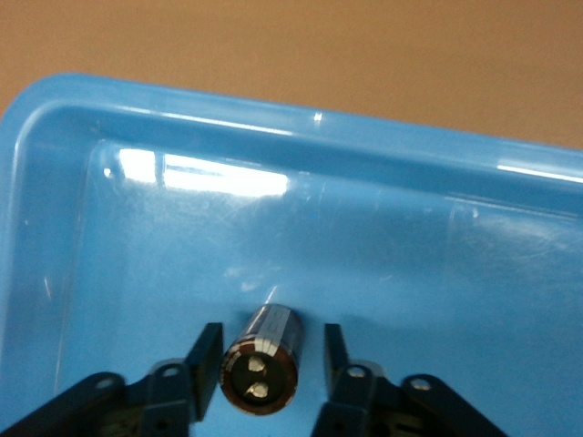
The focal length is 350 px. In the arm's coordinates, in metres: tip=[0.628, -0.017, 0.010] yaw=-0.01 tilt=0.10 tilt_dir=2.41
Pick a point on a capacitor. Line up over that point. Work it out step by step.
Capacitor: pixel (265, 360)
Spot straight below the gripper: (272, 355)
Error right in the image ≈ 0.003 m
Error up in the image ≈ 0.013 m
Image right, in the arm's axes = (cos(yaw), sin(yaw)) = (cos(-0.01), sin(-0.01)) = (1.000, -0.010)
Image up, in the arm's axes = (-sin(yaw), cos(yaw)) = (0.010, 1.000)
Move = error right · image right + error up · image up = 0.003 · (1.000, -0.010) + 0.013 · (0.010, 1.000) = (0.003, 0.013) m
Target = tip + move = (0.628, -0.017) + (0.003, 0.013) = (0.631, -0.004) m
Distance to move = √(0.003² + 0.013²) = 0.013 m
Already lined up (within 0.02 m)? 0.013 < 0.02, so yes
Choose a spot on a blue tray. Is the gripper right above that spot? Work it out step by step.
Blue tray: pixel (364, 228)
Spot straight below the gripper: (272, 355)
Error right in the image ≈ 0.045 m
Error up in the image ≈ 0.057 m
Image right, in the arm's axes = (cos(yaw), sin(yaw)) = (cos(-0.01), sin(-0.01)) = (1.000, -0.010)
Image up, in the arm's axes = (-sin(yaw), cos(yaw)) = (0.010, 1.000)
Move = error right · image right + error up · image up = 0.045 · (1.000, -0.010) + 0.057 · (0.010, 1.000) = (0.046, 0.057) m
Target = tip + move = (0.628, -0.017) + (0.046, 0.057) = (0.674, 0.040) m
Distance to move = √(0.046² + 0.057²) = 0.073 m
Lined up (within 0.02 m)? 0.073 ≥ 0.02, so no
